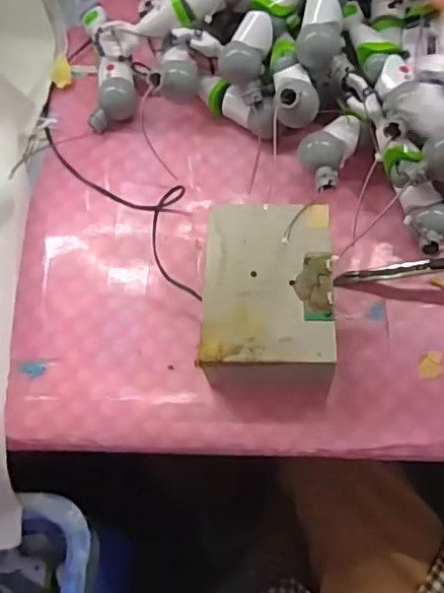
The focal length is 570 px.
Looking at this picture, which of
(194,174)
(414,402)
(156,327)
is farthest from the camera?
(194,174)

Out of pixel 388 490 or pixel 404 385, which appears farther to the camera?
pixel 388 490

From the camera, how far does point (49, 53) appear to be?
0.567 metres

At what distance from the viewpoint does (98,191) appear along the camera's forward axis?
0.506m

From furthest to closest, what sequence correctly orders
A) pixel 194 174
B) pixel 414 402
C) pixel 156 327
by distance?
pixel 194 174 > pixel 156 327 > pixel 414 402

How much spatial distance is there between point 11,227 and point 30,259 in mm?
30

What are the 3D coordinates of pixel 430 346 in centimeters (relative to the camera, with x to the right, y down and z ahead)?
(15.8, 3.7, 42.7)

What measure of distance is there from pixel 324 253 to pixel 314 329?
0.188 ft

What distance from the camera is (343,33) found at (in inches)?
18.33

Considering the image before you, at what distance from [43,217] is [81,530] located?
0.254 m

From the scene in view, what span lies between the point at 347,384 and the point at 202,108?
0.948 ft

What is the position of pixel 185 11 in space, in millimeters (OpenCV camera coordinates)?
(-32, -251, 493)

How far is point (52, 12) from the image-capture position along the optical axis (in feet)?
1.872

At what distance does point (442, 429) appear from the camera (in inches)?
15.93

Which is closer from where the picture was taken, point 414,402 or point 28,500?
point 414,402

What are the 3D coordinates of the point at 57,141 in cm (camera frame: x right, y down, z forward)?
(-15.2, -14.4, 53.3)

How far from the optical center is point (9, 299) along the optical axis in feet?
1.503

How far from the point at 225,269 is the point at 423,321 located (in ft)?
0.524

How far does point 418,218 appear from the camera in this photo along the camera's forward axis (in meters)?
0.442

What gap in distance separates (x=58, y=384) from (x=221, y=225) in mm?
171

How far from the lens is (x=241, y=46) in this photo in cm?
47.2

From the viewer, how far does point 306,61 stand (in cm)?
45.7
